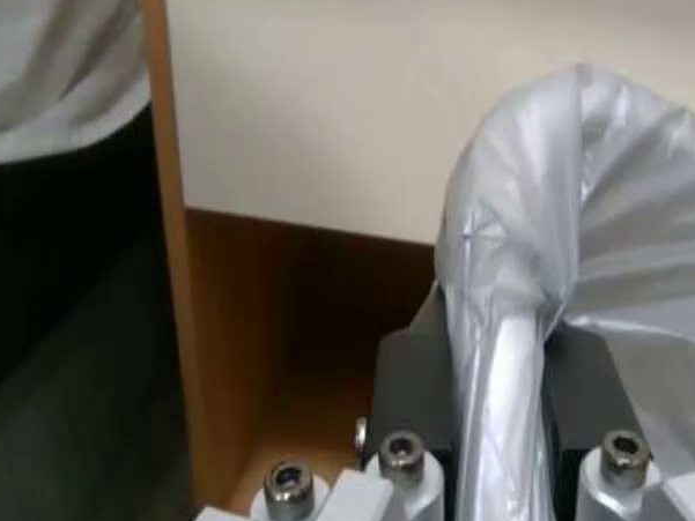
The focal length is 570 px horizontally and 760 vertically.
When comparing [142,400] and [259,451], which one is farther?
[142,400]

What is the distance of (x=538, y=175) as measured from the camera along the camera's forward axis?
0.12 m

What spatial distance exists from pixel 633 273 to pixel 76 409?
48.7cm

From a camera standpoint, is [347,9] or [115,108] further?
[115,108]

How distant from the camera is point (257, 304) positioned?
0.48 metres

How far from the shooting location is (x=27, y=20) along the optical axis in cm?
31.1

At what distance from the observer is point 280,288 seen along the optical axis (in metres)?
0.54

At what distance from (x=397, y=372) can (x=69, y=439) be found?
46.5 centimetres

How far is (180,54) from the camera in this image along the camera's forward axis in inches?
12.15

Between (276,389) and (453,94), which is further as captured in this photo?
(276,389)

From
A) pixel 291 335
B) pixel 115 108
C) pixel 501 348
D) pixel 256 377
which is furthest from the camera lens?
pixel 291 335

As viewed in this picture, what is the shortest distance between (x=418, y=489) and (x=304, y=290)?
0.54 m

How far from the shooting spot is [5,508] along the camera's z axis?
42.2 cm

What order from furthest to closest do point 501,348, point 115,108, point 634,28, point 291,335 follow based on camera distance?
1. point 291,335
2. point 115,108
3. point 634,28
4. point 501,348

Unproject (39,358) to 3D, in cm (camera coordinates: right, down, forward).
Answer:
(-22.8, 5.6, 45.7)

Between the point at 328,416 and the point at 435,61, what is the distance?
32.6 centimetres

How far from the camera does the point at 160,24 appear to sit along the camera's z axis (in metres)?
0.30

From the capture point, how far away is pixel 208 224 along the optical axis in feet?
1.22

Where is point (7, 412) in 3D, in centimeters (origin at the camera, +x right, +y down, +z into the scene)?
(-23.3, 8.1, 42.3)

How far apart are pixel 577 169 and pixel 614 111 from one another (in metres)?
0.01

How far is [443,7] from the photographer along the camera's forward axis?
0.27 meters

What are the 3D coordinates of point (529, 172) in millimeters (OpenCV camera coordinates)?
(39, -14, 118)

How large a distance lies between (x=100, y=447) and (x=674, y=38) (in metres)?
0.53
